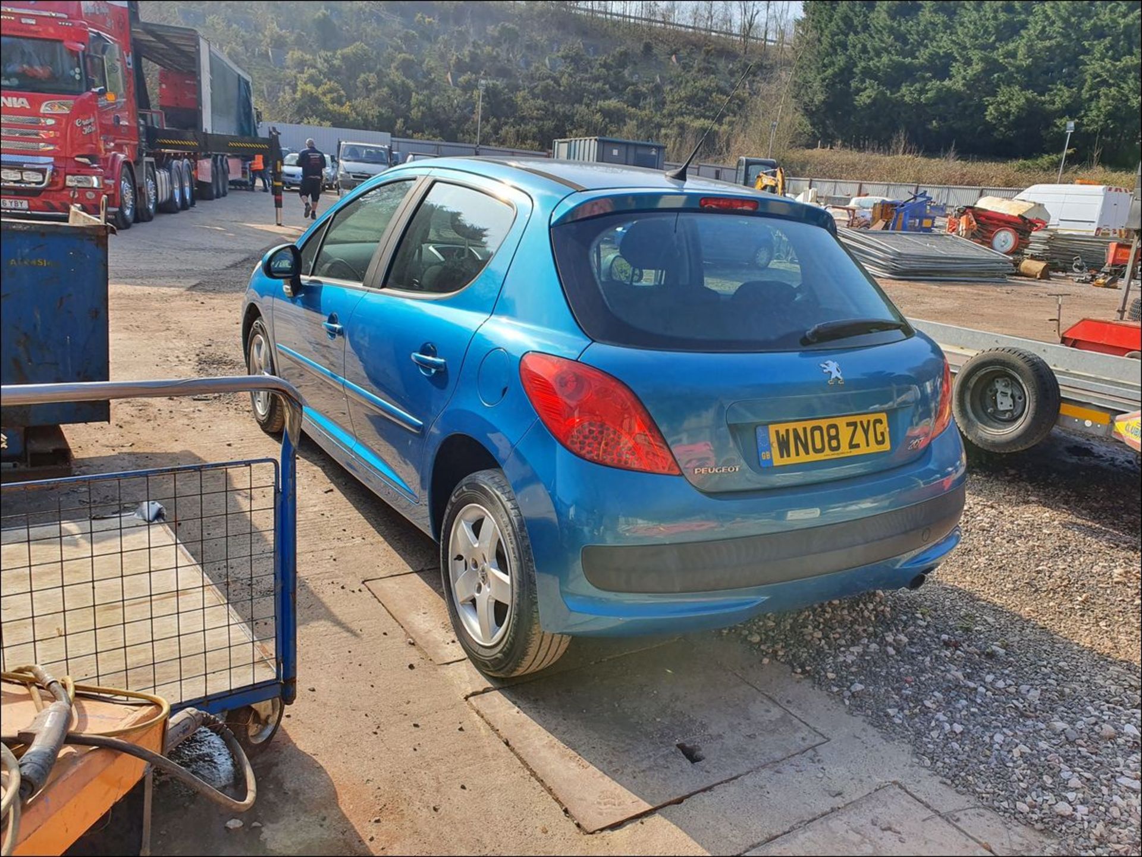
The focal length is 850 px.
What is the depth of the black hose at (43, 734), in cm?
184.4
